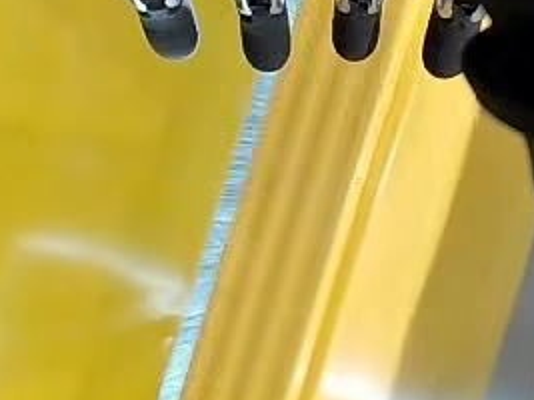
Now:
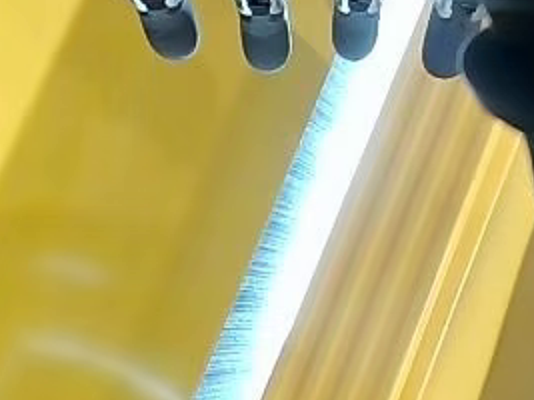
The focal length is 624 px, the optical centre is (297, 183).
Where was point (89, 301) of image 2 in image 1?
[77, 196]
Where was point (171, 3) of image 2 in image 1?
on the gripper
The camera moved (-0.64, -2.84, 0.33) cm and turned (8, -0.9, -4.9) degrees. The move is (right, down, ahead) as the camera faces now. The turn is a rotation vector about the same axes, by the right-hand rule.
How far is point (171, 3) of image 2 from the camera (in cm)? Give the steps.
Same point in image 1: it moves with the camera, so can't triangulate
Estimated depth ≈ 15.8 cm
